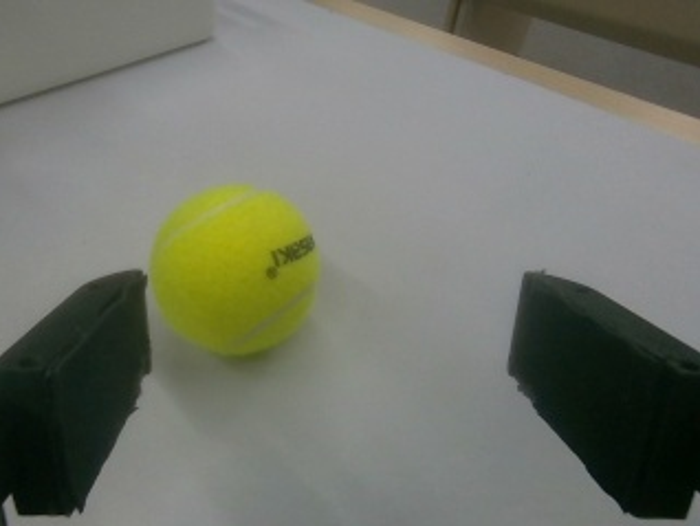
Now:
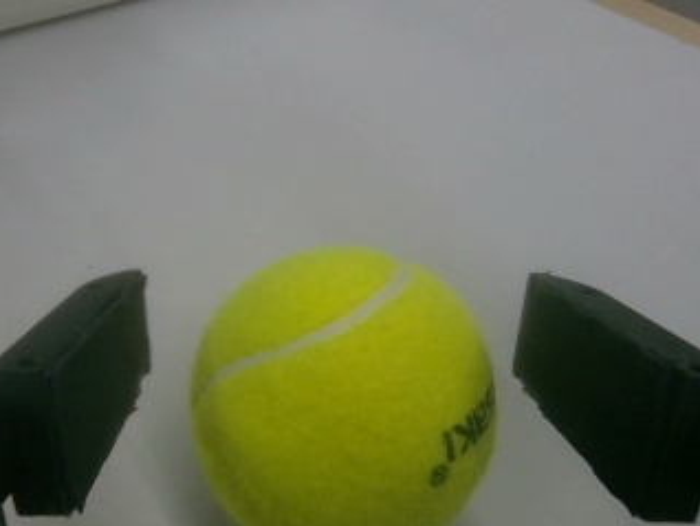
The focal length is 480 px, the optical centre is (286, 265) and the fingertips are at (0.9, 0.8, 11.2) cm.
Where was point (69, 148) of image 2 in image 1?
[63, 174]
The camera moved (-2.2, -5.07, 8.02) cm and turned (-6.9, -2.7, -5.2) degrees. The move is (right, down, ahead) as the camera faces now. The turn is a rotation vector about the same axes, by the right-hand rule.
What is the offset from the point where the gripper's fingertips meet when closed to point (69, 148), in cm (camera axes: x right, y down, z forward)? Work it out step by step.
Same point in image 1: (63, 174)
Lens distortion: small
Corrected for the turn = (63, 174) rotated by (6.9, 2.7, 5.2) degrees = (95, 96)
Disparity in y = 96 - 148 = -52 px
Pixels from centre = 96 - 265 = -169 px
Depth = (focal length × move down - pixels from centre × move ahead) / disparity = (480 × (-5.07) - (-169) × 8.02) / (-52) = (-2433.6 - (-1355.38)) / (-52) = -1078.22 / (-52) = 20.7 cm
Right of the camera = (x - centre x) × depth / focal length = (69 - 286) × 20.7 / 480 = -9.4 cm
Down from the camera = (y - centre y) × depth / focal length = (148 - 265) × 20.7 / 480 = -5.0 cm
Offset = (right, down, depth) - fingertips = (-9.4, -5.0, 20.7) - (0.9, 0.8, 11.2) = (-10.3, -5.8, 9.5) cm
Between the fingers? no
